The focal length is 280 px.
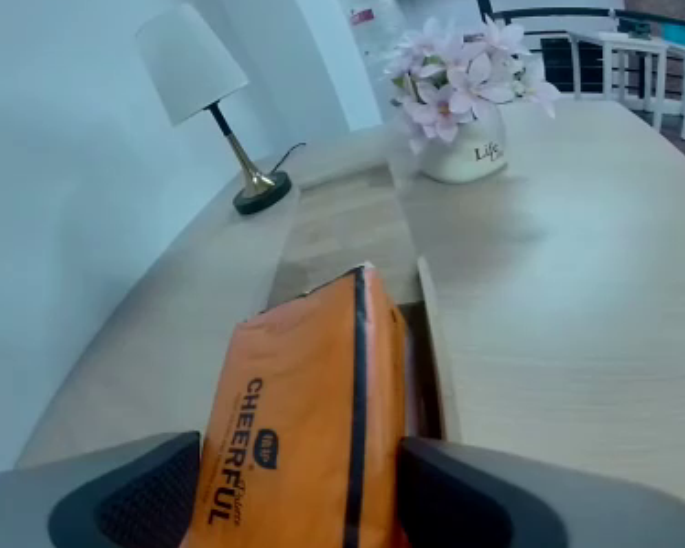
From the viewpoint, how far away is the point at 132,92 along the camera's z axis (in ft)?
1.623

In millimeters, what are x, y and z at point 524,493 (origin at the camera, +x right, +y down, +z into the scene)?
(40, 44, 44)

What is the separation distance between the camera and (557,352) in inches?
6.90

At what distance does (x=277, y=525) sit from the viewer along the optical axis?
5.6 cm

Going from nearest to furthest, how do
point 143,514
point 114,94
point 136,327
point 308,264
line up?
1. point 143,514
2. point 308,264
3. point 136,327
4. point 114,94

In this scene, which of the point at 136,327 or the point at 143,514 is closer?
the point at 143,514

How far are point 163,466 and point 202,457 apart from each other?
25 millimetres

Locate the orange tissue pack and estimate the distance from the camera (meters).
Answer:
(297, 391), 0.084 meters

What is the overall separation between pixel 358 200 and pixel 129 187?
55.5cm

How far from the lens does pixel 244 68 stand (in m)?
0.837

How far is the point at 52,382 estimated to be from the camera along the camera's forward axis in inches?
12.90

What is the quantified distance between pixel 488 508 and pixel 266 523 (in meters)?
0.057

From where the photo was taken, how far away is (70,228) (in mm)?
387

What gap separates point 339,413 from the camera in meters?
0.075

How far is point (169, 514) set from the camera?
51mm

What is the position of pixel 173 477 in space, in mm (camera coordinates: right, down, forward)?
(-46, 57, 56)

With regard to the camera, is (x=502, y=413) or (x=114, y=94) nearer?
(x=502, y=413)

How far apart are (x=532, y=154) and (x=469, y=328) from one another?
33.0 centimetres
